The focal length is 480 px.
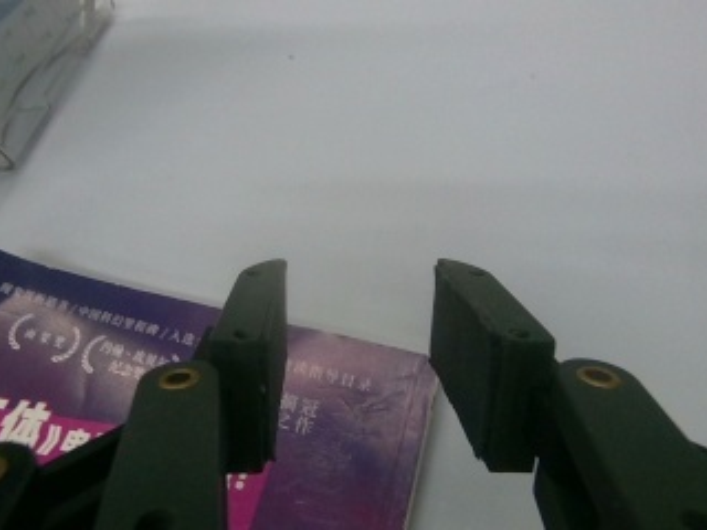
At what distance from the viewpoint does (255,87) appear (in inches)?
9.67

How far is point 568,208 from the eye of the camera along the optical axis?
0.18 meters

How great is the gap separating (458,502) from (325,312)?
73 millimetres

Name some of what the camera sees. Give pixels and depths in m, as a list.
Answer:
- book (71, 365): 0.162 m

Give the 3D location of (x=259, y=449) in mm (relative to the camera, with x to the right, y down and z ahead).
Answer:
(-15, 29, 76)

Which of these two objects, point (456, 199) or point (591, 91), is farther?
point (591, 91)

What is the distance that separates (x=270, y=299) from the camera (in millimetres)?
86

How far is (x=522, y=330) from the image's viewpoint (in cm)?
7.7

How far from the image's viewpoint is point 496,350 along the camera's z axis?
0.07m

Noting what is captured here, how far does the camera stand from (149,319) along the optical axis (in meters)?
0.17

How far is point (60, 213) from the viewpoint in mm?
217

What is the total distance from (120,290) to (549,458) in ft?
0.52

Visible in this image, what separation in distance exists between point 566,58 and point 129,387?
23.0 centimetres

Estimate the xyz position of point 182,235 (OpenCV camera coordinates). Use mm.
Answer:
(-73, -13, 200)

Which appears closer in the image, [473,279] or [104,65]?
[473,279]

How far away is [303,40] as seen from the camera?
0.26 meters

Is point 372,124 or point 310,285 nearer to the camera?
point 310,285

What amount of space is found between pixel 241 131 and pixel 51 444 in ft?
0.51
